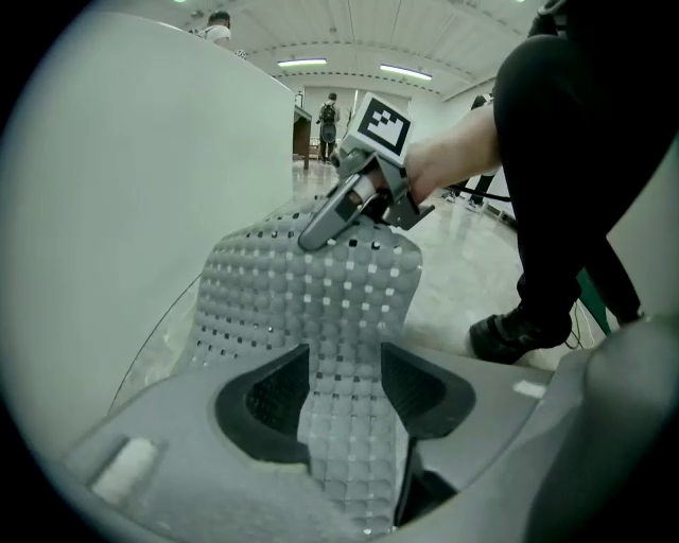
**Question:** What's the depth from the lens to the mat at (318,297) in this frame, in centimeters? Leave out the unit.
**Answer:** 19.6

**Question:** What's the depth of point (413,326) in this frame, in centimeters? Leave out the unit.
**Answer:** 31.0

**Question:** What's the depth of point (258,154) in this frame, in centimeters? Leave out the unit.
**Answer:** 46.6

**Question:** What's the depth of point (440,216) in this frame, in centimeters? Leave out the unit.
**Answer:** 98.7

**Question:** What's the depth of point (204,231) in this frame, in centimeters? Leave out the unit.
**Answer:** 32.4

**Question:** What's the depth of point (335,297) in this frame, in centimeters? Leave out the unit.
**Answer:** 19.3

